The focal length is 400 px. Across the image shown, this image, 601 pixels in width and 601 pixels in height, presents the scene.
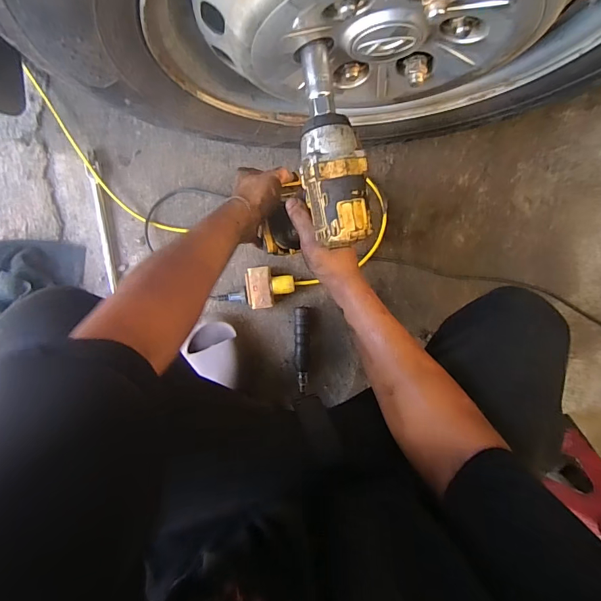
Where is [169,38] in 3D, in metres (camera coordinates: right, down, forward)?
(-0.121, -0.243, 0.370)

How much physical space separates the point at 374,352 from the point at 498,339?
0.150 m

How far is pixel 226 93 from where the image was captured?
0.491 m

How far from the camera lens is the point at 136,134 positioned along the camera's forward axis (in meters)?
0.738

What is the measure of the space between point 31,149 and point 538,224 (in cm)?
97.6

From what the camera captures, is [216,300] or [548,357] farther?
[216,300]

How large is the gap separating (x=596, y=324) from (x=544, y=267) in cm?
16.2

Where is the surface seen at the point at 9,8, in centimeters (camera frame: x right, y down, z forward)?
(-20.3, -20.4, 27.8)

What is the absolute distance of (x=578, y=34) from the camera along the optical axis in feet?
1.332

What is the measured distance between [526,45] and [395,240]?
16.39 inches

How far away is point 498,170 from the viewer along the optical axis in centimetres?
78.5

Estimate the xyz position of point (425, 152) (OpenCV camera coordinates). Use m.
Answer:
(0.243, -0.288, 0.772)

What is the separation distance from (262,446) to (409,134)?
506 mm

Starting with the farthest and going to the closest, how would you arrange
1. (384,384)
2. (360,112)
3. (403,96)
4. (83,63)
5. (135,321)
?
(360,112), (403,96), (384,384), (83,63), (135,321)

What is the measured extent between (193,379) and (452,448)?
0.258 meters

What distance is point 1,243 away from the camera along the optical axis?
0.696m

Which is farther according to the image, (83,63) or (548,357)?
(548,357)

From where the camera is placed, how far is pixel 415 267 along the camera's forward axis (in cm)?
78.7

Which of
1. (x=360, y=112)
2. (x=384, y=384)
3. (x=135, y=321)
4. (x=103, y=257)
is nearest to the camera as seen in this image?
(x=135, y=321)

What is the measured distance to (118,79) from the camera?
15.12 inches

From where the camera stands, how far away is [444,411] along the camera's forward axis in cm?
39.2

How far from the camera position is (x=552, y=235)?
2.631ft

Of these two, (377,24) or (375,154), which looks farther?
(375,154)
